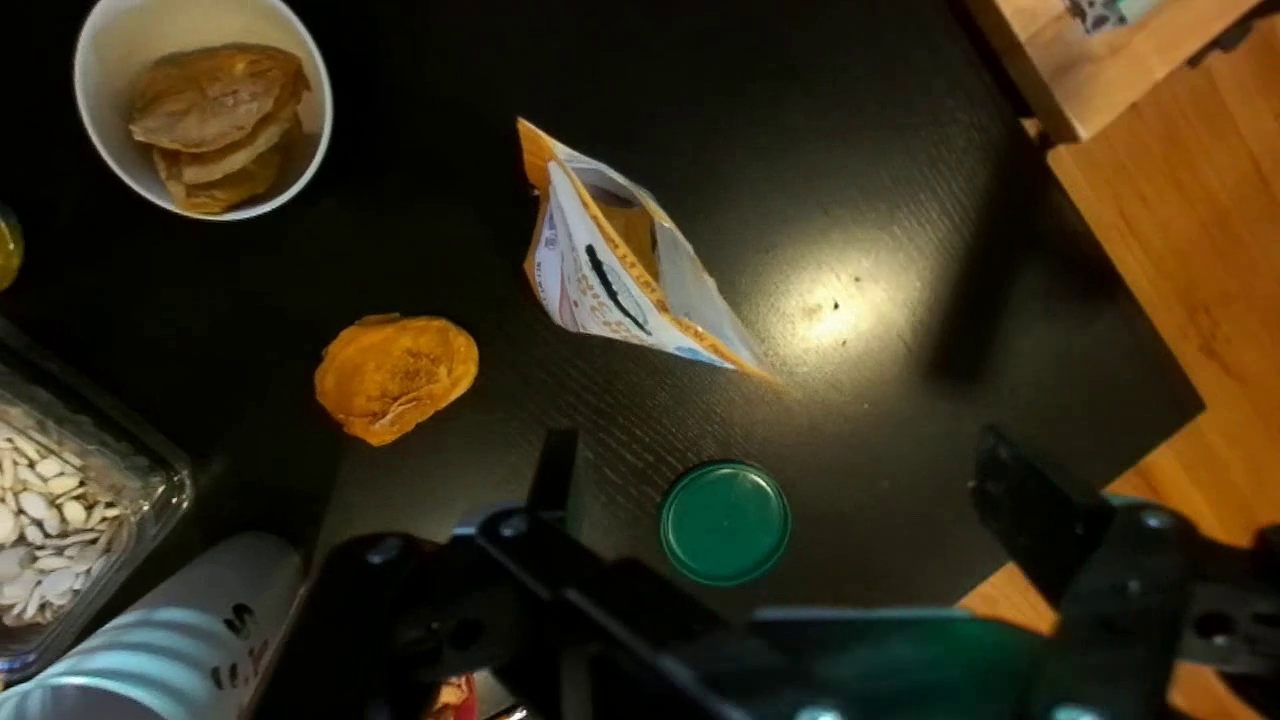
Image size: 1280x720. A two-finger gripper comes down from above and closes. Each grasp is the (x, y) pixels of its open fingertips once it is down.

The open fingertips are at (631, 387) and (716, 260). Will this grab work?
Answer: Yes

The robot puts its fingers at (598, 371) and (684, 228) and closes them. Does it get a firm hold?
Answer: Yes

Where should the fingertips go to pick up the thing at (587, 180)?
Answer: [[585, 369], [671, 203]]

